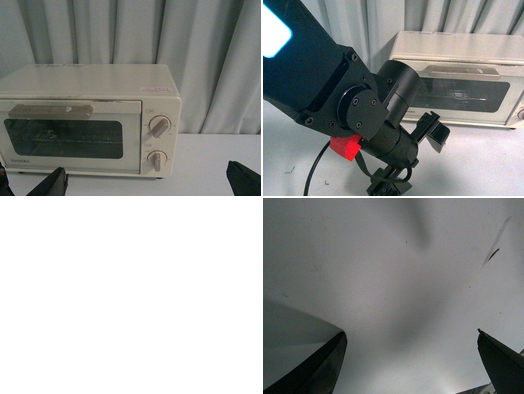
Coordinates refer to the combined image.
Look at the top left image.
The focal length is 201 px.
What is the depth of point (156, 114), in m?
0.33
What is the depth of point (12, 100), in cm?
33.8
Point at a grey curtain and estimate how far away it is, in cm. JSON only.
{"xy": [212, 50], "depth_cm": 46.8}
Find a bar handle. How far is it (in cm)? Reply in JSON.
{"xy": [51, 111], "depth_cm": 31.7}
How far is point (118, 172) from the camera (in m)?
0.41
